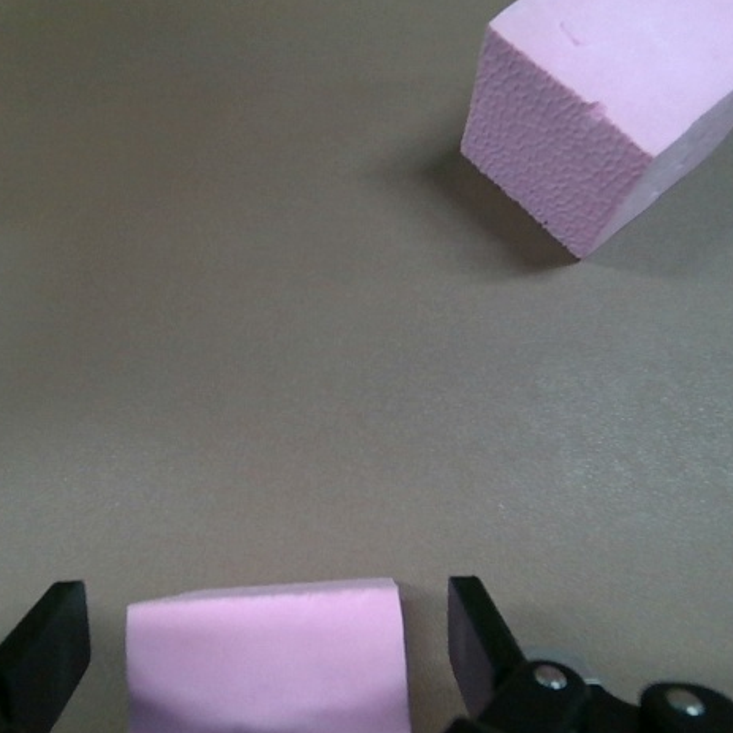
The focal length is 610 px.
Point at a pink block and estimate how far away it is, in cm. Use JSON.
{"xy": [284, 662], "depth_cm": 12.4}
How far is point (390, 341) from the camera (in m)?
0.21
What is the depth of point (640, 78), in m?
0.16
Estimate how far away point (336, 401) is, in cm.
20.3
